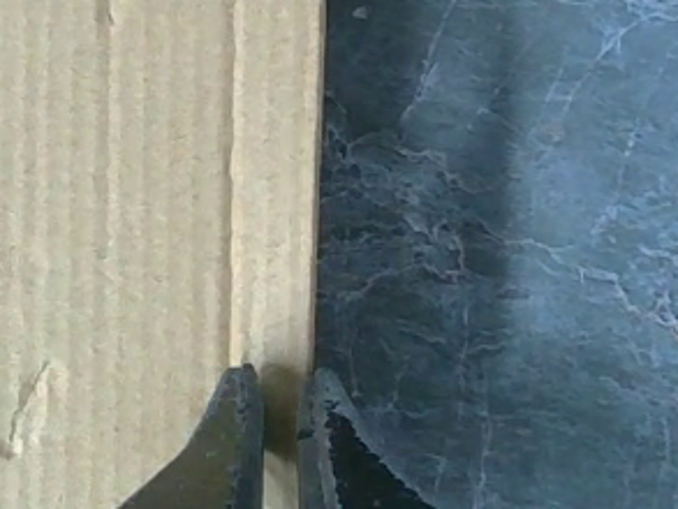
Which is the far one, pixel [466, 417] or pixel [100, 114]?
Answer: Pixel [466, 417]
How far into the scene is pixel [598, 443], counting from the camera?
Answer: Approximately 17.6 centimetres
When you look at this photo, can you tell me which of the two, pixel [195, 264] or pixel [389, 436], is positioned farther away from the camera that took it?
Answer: Pixel [389, 436]
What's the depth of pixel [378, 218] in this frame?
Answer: Approximately 19.3 centimetres
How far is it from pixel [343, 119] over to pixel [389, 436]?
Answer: Approximately 6.2 centimetres
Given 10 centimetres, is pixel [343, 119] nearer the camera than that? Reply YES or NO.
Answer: NO
